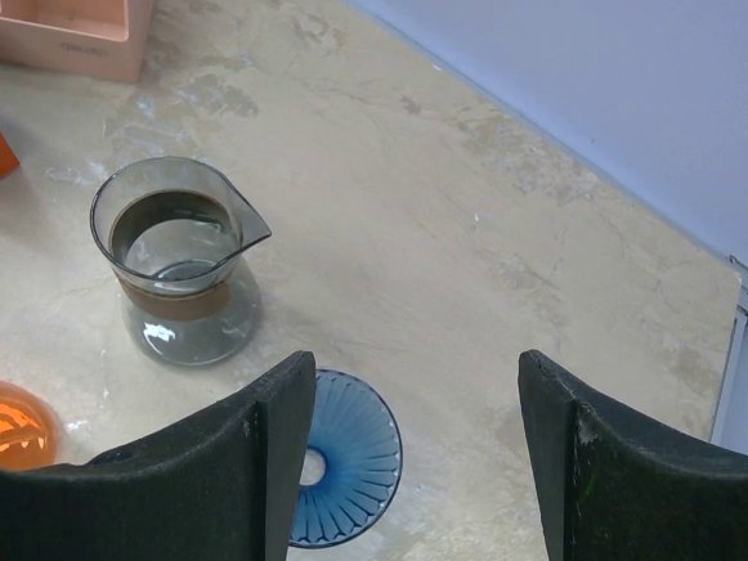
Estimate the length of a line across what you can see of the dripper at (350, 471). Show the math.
Physical size ≈ 8.8 cm
Opposite edges: (338, 544), (365, 382)
Size in the image = √((365 − 338)² + (544 − 382)²) = 164 px
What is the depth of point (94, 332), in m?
0.34
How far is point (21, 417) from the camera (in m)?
0.30
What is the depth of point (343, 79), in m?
0.49
